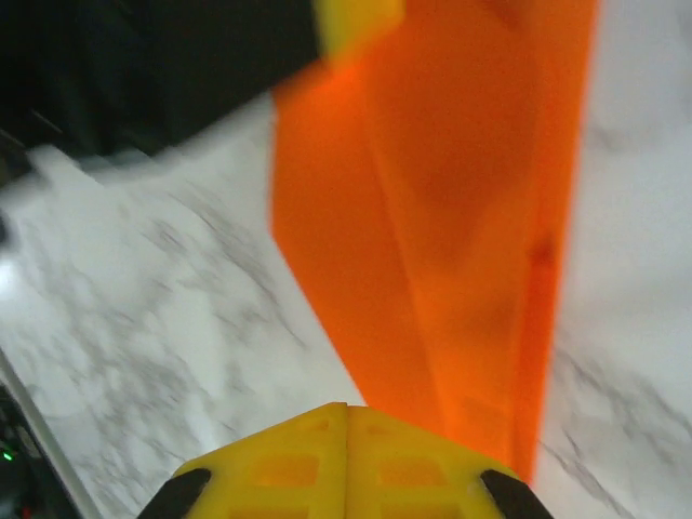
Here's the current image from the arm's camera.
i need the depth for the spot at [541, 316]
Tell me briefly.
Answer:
9.9 centimeters.
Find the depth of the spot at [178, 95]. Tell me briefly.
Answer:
Estimated at 8.2 centimeters.
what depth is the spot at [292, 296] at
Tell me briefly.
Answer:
Maybe 15.1 centimeters.
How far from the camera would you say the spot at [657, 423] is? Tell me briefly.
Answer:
Maybe 8.7 centimeters.
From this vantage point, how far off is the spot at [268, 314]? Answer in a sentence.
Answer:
The depth is 16.0 centimeters.
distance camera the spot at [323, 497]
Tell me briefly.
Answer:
Roughly 5.7 centimeters.
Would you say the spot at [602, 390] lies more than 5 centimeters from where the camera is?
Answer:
Yep
